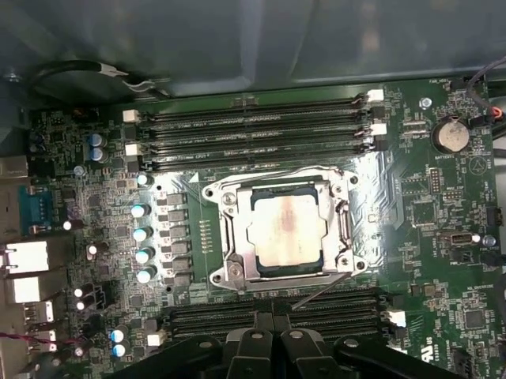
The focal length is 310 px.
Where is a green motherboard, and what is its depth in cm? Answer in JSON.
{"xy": [409, 142], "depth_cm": 20.8}
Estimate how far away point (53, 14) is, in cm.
11.2
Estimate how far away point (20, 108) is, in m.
0.16
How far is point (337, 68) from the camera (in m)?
0.18
